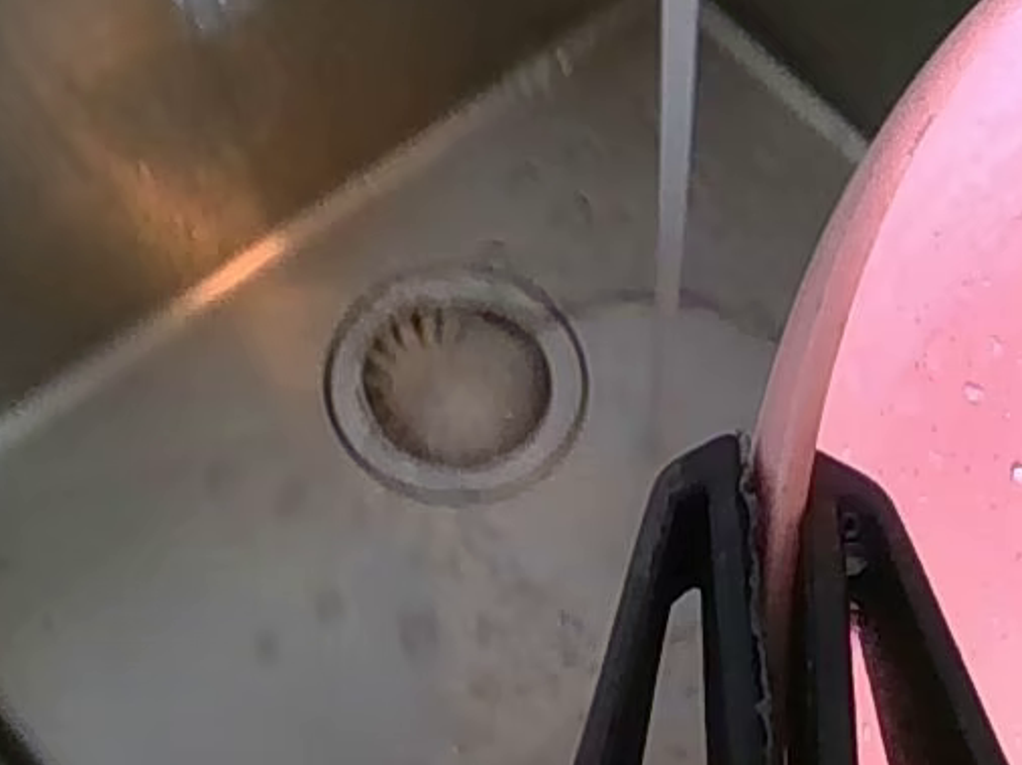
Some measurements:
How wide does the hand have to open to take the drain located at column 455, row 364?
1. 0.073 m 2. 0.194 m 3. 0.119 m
3.
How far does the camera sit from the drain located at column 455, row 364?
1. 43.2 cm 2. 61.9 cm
2.
